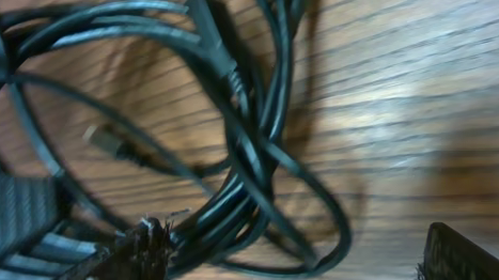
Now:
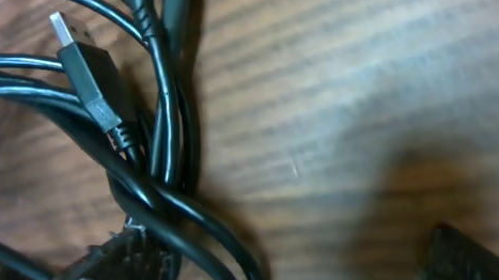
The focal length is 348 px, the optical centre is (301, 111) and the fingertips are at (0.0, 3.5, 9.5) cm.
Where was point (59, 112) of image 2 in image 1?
[186, 52]
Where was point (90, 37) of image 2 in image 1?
out of view
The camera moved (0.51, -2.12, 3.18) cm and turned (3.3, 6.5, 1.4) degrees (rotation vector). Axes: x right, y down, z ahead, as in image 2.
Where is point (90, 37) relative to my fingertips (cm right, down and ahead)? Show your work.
Match in image 1: out of view, so can't triangulate
Depth ≈ 11.6 cm
Right of the camera = (x − centre x) × depth ÷ focal length = (90 − 301) × 11.6 ÷ 348 = -7.0 cm
Down from the camera = (y − centre y) × depth ÷ focal length = (37 − 111) × 11.6 ÷ 348 = -2.5 cm
From the fingertips = (right, down, depth) − fingertips = (-7.0, -2.5, 11.6) − (0.0, 3.5, 9.5) = (-7.0, -6.0, 2.1) cm
Between the fingers? no
